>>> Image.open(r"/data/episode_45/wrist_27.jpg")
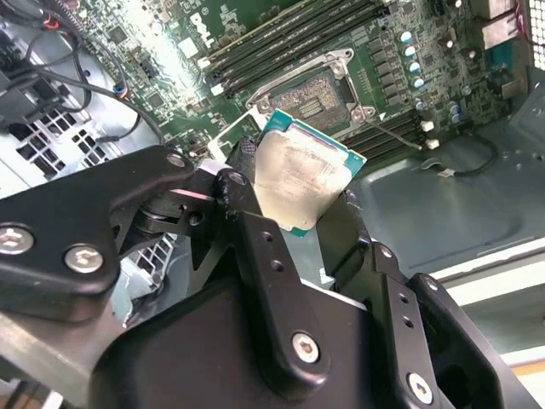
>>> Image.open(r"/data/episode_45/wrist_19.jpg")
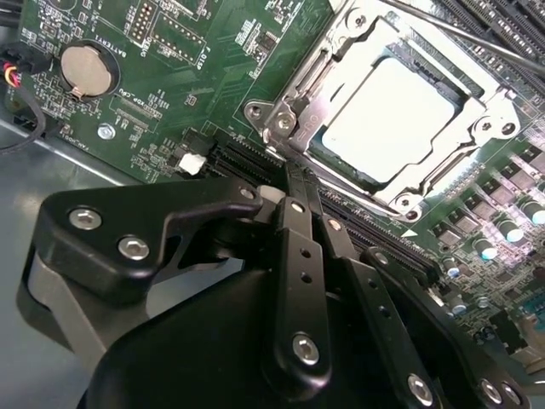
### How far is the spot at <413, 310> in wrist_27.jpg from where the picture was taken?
0.091 meters

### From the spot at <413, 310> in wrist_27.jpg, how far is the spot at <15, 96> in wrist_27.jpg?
0.276 meters

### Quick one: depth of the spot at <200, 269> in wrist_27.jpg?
0.101 meters

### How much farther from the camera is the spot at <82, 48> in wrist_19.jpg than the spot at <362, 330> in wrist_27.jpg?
0.046 meters

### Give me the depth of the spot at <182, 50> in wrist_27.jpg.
0.281 meters

